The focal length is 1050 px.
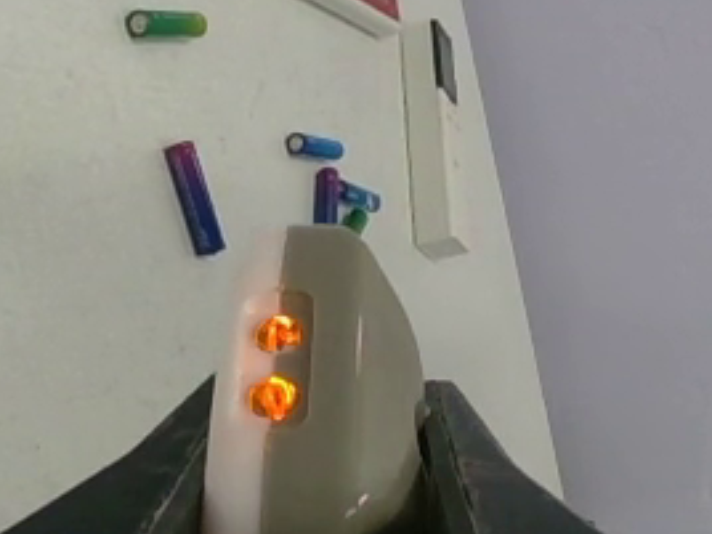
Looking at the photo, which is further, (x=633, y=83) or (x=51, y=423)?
(x=633, y=83)

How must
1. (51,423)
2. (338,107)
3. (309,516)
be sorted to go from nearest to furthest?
(309,516) → (51,423) → (338,107)

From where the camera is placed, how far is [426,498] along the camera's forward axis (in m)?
0.110

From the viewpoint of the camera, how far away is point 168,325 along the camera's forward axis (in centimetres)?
36.6

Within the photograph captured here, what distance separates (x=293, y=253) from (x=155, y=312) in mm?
254

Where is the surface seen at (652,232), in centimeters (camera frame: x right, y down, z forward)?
(22.6, -2.6, 79.4)

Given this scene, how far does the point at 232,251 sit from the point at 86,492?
0.318 metres

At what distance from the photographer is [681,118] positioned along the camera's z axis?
783 millimetres

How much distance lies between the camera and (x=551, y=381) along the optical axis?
0.828m

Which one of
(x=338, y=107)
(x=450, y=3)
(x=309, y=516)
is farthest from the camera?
(x=450, y=3)

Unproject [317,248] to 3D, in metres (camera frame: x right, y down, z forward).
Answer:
(-0.004, -0.002, 0.116)

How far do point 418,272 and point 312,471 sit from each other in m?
0.506

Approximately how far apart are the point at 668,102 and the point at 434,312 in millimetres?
296

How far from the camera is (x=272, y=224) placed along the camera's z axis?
452 millimetres

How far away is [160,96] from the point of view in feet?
1.284

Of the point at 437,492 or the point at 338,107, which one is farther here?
the point at 338,107

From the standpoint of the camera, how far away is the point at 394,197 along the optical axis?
595 millimetres

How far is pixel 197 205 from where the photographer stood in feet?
1.268

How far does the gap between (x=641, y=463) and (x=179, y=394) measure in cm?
53.2

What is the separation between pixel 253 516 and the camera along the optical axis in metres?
0.097

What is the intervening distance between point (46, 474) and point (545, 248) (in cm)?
58.7

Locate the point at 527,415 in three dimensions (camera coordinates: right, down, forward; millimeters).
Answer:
(125, 108, 759)

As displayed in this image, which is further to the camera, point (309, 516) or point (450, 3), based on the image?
point (450, 3)
